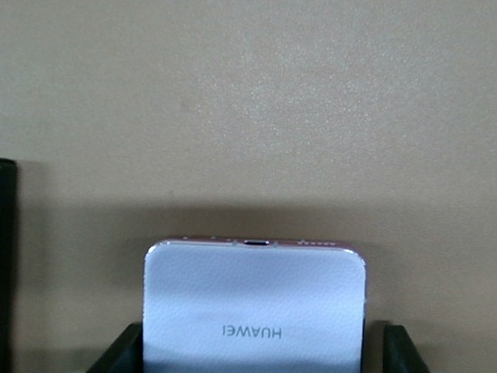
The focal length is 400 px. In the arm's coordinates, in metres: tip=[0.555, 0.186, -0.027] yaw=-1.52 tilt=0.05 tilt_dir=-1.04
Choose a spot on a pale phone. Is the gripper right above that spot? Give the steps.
Pale phone: at (253, 338)
Spot straight below the gripper: (267, 334)
Gap right in the image ≈ -0.004 m
Gap up in the image ≈ 0.013 m
Image right, in the arm's axes = (cos(yaw), sin(yaw)) = (cos(-1.52), sin(-1.52)) = (0.051, -0.999)
Image up, in the arm's axes = (-sin(yaw), cos(yaw)) = (0.999, 0.051)
Move = gap right × image right + gap up × image up = -0.004 × (0.051, -0.999) + 0.013 × (0.999, 0.051) = (0.013, 0.005) m
Goal = tip + move = (0.555, 0.186) + (0.013, 0.005) = (0.568, 0.191) m
Distance to move = √(0.013² + 0.005²) = 0.014 m
Lined up (within 0.02 m)? 0.014 < 0.02, so yes
